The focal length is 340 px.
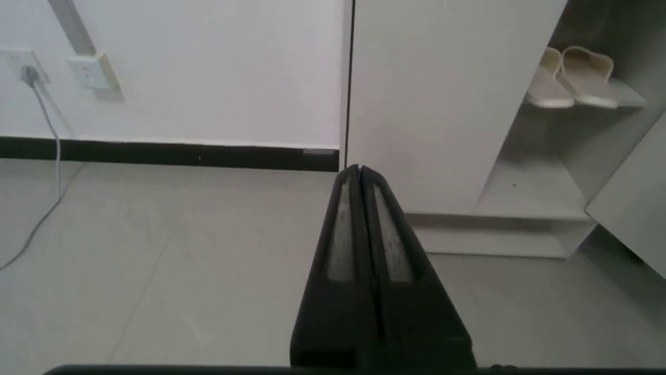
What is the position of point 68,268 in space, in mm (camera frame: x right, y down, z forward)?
(-613, 175, 791)

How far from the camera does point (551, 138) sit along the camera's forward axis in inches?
34.25

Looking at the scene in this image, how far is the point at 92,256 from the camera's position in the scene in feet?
2.66

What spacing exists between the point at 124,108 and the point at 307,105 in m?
0.49

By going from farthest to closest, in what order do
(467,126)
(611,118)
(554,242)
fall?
(554,242) → (611,118) → (467,126)

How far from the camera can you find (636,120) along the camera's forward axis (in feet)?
2.04

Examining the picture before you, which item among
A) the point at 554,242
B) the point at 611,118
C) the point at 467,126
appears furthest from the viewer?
the point at 554,242

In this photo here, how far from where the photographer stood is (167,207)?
0.91m

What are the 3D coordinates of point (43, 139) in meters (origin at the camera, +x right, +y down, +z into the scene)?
(-0.839, -0.156, 0.988)

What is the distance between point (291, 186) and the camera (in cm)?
95.8

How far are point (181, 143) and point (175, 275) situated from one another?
0.39 metres

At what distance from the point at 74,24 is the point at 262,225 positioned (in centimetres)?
61.7

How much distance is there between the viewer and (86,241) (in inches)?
33.06

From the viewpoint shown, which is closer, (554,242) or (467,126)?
(467,126)

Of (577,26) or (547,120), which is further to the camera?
(547,120)

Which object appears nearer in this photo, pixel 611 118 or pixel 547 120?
pixel 611 118

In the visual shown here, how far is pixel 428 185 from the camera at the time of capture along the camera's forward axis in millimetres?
656

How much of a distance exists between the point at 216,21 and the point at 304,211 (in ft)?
1.60

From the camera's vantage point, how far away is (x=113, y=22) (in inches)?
30.03

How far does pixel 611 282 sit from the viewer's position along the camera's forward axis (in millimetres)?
794

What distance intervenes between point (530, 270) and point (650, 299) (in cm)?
25.8

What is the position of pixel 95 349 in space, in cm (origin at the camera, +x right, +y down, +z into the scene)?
(-46.7, 30.9, 67.1)

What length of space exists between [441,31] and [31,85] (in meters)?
0.99
